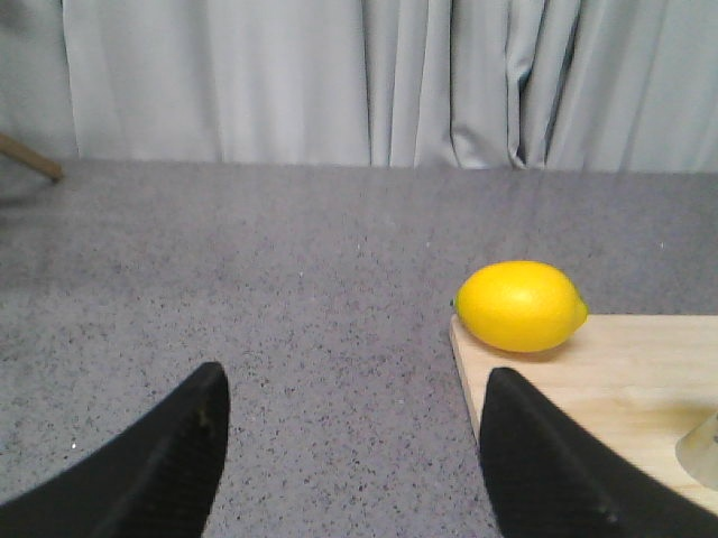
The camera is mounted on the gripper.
Question: The cutting board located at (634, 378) within 180mm of the fingers' ends?
Answer: no

